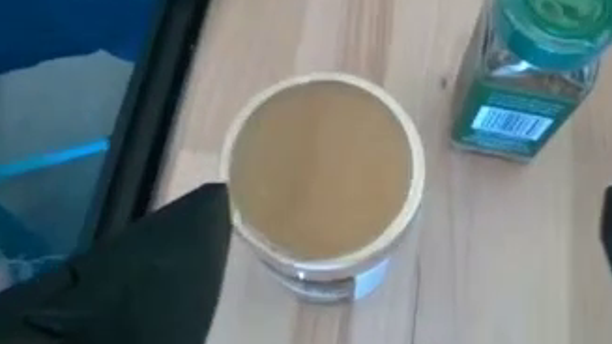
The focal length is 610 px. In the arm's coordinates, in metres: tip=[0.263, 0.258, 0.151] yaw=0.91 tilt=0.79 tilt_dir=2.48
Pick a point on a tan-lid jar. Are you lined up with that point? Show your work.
Tan-lid jar: at (324, 182)
Where the gripper would land if lowered vertically: (387, 312)
Gap right in the image: about -0.022 m
Gap up in the image: about 0.025 m
Image right, in the arm's axes = (cos(yaw), sin(yaw)) = (cos(0.91), sin(0.91)) = (0.614, 0.790)
Image up, in the arm's axes = (-sin(yaw), cos(yaw)) = (-0.790, 0.614)
Move = gap right * image right + gap up * image up = -0.022 * (0.614, 0.790) + 0.025 * (-0.790, 0.614) = (-0.033, -0.002) m
New position = tip + move = (0.263, 0.258) + (-0.033, -0.002) = (0.230, 0.256) m
Distance to move = sqrt((-0.033)^2 + (-0.002)^2) = 0.033 m
Lined up (within 0.02 m)? 0.033 >= 0.02, so no
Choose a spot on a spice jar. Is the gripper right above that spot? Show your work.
Spice jar: at (538, 53)
Where the gripper would land if lowered vertically: (387, 312)
Gap right in the image: about 0.046 m
Gap up in the image: about 0.071 m
Image right, in the arm's axes = (cos(yaw), sin(yaw)) = (cos(0.91), sin(0.91)) = (0.614, 0.790)
Image up, in the arm's axes = (-sin(yaw), cos(yaw)) = (-0.790, 0.614)
Move = gap right * image right + gap up * image up = 0.046 * (0.614, 0.790) + 0.071 * (-0.790, 0.614) = (-0.028, 0.080) m
New position = tip + move = (0.263, 0.258) + (-0.028, 0.080) = (0.235, 0.338) m
Distance to move = sqrt((-0.028)^2 + 0.080^2) = 0.085 m
Lined up (within 0.02 m)? 0.085 >= 0.02, so no
